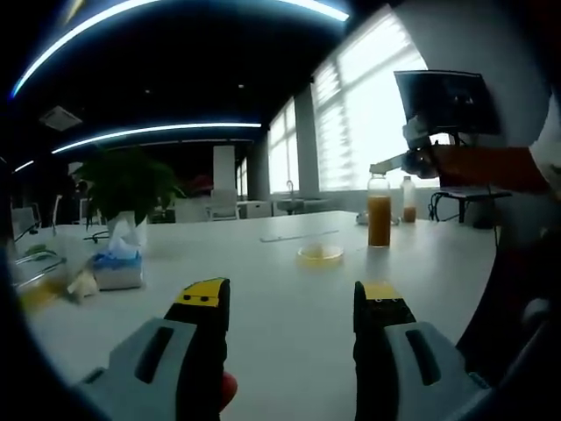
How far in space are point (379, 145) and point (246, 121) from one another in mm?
3395

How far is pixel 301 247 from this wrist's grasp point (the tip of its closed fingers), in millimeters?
414

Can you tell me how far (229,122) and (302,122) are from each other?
76.38 inches

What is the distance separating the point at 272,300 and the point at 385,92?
1.850 metres

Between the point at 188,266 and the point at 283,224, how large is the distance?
58.4 centimetres

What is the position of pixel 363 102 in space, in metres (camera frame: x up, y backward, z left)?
(1.044, -1.621, -0.802)

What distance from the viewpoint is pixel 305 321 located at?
20.9cm

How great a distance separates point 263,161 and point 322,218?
4257 mm

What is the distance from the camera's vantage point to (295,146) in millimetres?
3253

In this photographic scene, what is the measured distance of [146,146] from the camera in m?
3.499

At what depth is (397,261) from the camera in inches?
13.34

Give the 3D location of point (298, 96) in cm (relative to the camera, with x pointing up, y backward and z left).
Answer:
(189.9, -294.0, -21.1)

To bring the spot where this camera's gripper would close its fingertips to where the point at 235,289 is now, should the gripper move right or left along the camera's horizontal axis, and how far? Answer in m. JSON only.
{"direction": "left", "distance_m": 0.092}

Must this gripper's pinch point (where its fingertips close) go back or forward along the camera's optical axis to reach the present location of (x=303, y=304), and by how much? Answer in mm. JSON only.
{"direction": "forward", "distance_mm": 127}

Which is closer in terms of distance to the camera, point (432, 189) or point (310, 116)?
point (432, 189)

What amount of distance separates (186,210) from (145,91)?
236.3cm

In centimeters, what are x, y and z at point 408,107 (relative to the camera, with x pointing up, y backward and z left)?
(48.9, -71.3, -63.2)

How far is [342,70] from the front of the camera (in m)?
1.816

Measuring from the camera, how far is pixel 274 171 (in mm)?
4362

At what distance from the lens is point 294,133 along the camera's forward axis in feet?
10.679

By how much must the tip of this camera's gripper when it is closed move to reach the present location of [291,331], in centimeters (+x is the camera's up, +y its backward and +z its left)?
(-11.0, -6.4, -0.8)

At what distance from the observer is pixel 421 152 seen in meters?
0.340

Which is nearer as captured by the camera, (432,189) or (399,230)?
(399,230)

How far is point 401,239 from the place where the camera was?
1.652 feet

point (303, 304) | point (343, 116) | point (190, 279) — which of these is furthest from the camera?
point (343, 116)

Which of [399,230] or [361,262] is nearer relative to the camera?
[361,262]

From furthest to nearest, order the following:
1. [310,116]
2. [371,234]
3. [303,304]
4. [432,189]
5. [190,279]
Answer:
1. [310,116]
2. [432,189]
3. [371,234]
4. [190,279]
5. [303,304]
